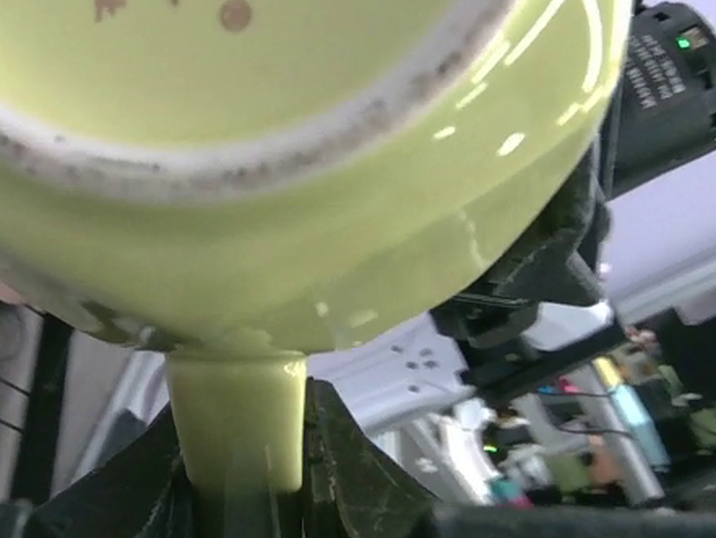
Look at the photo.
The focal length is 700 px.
Operator: ok so point 674,99 and point 215,410, which one is further away from the camera in this shot
Robot: point 674,99
Operator: How far off is point 312,429 from whoever took this picture, in cm?
Robot: approx. 10.5 centimeters
Operator: Let me know the depth of point 374,415. Give it in cm.
Robot: approx. 54.7 centimeters
Operator: Let me check the distance from point 307,506 to point 210,405. Give it in cm.
Robot: approx. 1.9 centimeters
Operator: Depth-wise, which is further back, point 101,356 or point 307,506?
Robot: point 101,356
Operator: Estimate depth: point 210,405. Give it in cm.
Robot: approx. 8.6 centimeters
Operator: How much is the distance from point 374,415 to point 101,356, in cm?
Robot: approx. 31.1 centimeters
